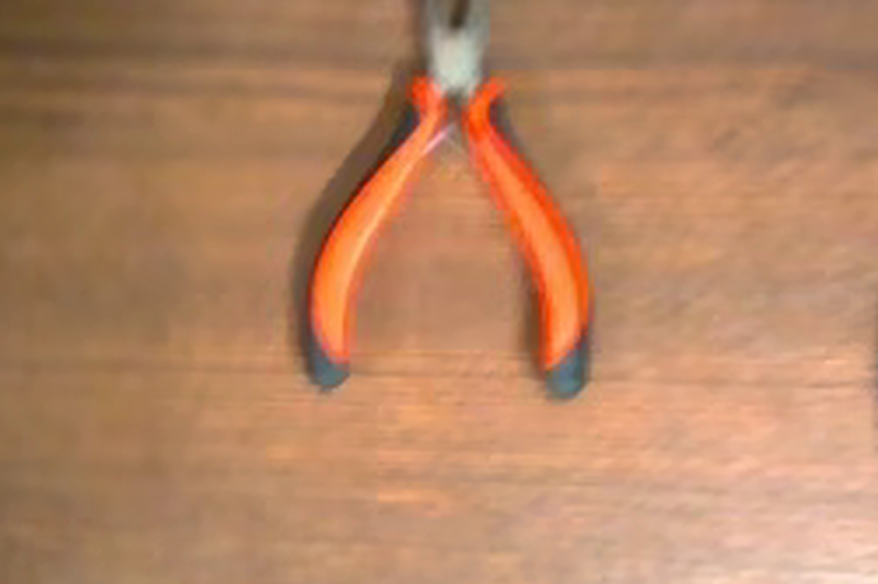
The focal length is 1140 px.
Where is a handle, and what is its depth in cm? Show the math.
Location: (543, 239)
Edge pixels: (487, 82), (583, 382)
Apparent span = sqrt((583 - 487)^2 + (382 - 82)^2) = 315 px
Physical span ≈ 8.1 cm
Depth = focal length * physical span / apparent span = 1140 * 8.1 / 315 = 29.3 cm
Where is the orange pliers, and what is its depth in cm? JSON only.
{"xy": [452, 92], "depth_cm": 29.6}
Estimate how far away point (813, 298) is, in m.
0.29
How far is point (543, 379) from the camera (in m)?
0.29
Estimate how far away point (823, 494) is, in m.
0.29
